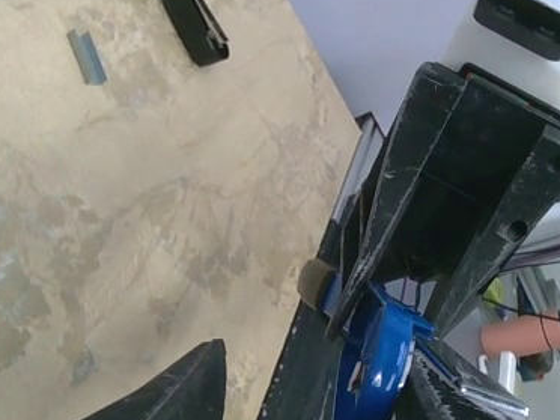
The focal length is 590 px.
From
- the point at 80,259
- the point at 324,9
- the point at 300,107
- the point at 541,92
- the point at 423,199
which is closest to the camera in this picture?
the point at 541,92

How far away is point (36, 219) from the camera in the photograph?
345 mm

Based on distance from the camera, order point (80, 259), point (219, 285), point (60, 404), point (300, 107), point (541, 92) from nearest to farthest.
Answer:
point (541, 92), point (60, 404), point (80, 259), point (219, 285), point (300, 107)

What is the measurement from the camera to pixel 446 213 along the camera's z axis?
28.2 cm

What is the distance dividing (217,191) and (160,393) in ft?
1.294

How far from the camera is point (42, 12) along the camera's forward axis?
40.5cm

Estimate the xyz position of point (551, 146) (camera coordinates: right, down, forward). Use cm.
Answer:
(11.2, -2.6, 23.4)

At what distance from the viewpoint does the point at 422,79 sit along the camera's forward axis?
24.8cm

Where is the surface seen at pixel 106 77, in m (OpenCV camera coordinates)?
(-0.118, -0.090, 0.425)

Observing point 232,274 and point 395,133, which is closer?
point 395,133

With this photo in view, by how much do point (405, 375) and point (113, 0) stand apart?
419 mm

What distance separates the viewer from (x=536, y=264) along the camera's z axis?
863mm

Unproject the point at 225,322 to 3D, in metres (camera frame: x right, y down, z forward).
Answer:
(-0.041, 0.086, 0.447)

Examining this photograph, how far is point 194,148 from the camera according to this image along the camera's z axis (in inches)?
19.32

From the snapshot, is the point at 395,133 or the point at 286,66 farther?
the point at 286,66

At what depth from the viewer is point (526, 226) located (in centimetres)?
24.3

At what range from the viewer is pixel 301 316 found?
532mm

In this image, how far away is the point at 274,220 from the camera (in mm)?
556

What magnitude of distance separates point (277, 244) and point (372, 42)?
0.370 metres

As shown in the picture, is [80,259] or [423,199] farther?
[80,259]

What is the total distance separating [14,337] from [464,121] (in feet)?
0.807

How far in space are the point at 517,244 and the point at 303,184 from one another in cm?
39.4

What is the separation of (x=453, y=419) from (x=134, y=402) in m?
0.054
